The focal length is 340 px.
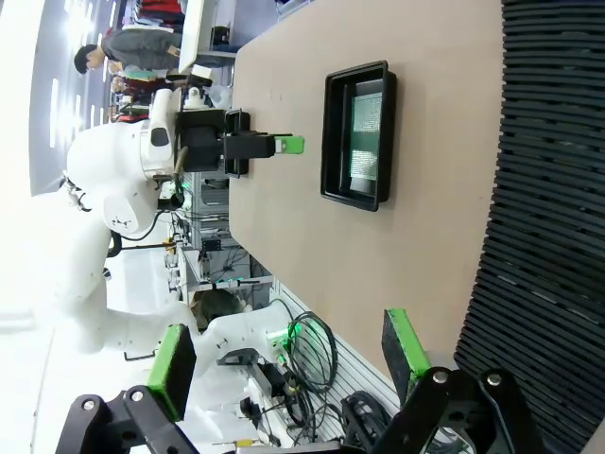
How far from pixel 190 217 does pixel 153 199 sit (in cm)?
218.6

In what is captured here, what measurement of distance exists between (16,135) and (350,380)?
4352mm

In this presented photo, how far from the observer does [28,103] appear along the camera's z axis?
2871 mm

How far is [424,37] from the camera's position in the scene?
0.343 metres

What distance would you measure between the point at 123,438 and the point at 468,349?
0.320 meters

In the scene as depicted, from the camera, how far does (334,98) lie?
49.0cm

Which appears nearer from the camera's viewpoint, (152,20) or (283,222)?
(283,222)

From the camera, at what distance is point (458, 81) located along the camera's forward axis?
31.5 centimetres

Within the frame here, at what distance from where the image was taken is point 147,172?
0.421 meters

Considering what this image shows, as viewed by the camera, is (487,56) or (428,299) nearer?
(487,56)

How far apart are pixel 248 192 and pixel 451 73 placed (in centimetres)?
67.2

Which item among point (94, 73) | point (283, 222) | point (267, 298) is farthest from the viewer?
point (94, 73)

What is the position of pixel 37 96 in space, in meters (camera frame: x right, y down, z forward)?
(-3.394, -1.753, 3.159)

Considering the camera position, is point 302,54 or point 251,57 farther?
point 251,57

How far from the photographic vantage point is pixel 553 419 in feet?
0.692

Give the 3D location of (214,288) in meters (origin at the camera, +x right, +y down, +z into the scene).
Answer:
(-0.748, 0.446, 2.771)

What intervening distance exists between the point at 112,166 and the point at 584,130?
511 mm

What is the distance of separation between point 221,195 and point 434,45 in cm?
273.2

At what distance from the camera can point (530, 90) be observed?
225mm

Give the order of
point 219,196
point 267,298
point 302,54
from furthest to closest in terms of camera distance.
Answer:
1. point 267,298
2. point 219,196
3. point 302,54

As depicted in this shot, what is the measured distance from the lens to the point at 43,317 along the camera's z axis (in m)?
3.498

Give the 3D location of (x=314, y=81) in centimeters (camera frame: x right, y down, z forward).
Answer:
(1.9, -27.4, 57.3)

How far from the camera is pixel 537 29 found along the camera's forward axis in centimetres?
20.3
